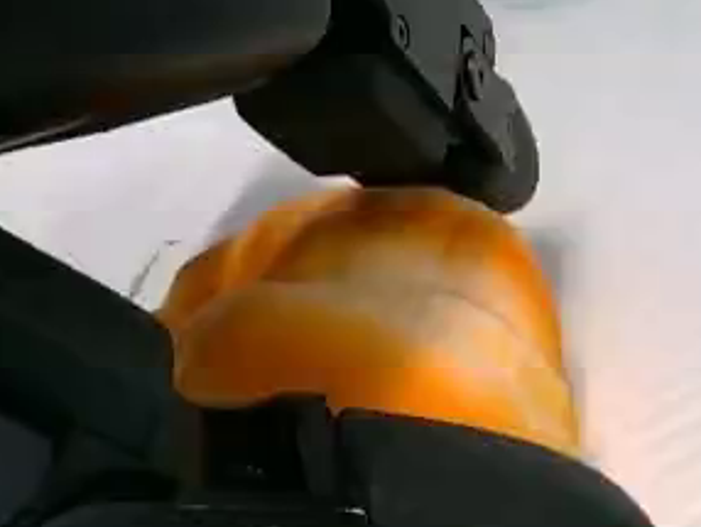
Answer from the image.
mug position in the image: Not in view.
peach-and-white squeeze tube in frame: No.
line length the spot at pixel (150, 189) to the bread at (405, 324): 5.6 in.
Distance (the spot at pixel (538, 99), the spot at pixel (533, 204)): 1.6 in.
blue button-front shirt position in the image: Not in the image.
